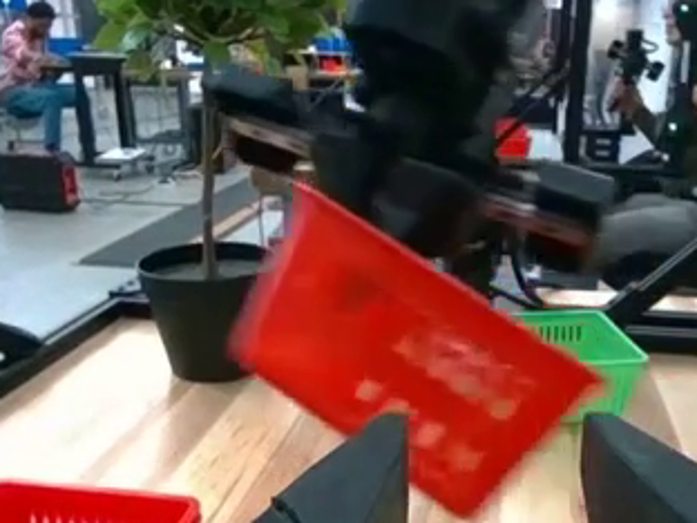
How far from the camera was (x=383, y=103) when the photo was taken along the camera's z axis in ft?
1.00

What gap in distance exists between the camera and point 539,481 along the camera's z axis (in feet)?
1.61

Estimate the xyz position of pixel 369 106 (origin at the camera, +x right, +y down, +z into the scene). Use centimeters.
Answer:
(1.0, -6.5, 31.2)

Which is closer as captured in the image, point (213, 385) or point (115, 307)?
point (213, 385)

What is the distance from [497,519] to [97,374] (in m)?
0.40

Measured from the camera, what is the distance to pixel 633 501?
0.251 feet

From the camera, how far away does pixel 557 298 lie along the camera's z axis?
0.83m

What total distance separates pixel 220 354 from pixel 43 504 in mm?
266

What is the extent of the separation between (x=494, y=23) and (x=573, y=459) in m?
0.35

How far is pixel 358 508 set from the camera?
0.234ft

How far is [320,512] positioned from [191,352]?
23.51 inches

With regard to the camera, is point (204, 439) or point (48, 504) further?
point (204, 439)

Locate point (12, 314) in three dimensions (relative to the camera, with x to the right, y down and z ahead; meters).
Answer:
(-1.297, 0.214, 2.994)

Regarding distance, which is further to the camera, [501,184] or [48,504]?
[48,504]

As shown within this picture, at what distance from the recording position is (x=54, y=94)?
504.4cm

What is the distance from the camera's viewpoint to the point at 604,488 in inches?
3.35

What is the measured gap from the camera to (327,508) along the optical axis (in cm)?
7.1
